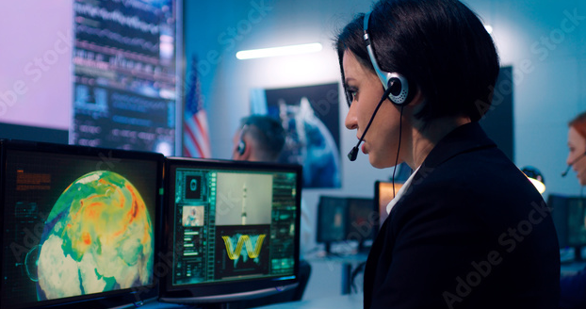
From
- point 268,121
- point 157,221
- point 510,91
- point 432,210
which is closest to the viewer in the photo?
point 432,210

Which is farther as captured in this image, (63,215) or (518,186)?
(63,215)

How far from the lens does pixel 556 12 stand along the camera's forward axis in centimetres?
540

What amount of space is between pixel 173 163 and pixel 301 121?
179 inches

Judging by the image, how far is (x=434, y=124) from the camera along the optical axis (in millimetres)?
1145

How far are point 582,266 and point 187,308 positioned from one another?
3351 millimetres

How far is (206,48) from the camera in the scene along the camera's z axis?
6942 millimetres

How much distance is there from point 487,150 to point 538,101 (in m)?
4.64

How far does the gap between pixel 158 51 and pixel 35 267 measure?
442 cm

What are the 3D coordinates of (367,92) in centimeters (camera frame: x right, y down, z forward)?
(13, -11, 118)

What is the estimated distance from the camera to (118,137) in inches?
207

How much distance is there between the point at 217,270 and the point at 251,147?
1.94 metres

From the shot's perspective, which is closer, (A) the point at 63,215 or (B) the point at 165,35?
(A) the point at 63,215

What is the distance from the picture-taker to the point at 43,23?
4602 millimetres

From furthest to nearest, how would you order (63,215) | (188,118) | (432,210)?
1. (188,118)
2. (63,215)
3. (432,210)

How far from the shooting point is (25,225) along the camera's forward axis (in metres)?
1.38

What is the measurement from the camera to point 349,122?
1.24 meters

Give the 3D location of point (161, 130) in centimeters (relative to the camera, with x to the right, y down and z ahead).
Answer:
(-110, -20, 565)

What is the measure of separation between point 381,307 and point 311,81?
5.50 m

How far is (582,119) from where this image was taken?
283 centimetres

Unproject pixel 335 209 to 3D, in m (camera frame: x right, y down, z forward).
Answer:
(0.34, 0.44, 5.39)

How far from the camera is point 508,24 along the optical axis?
5.59m

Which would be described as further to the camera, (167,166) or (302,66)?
(302,66)
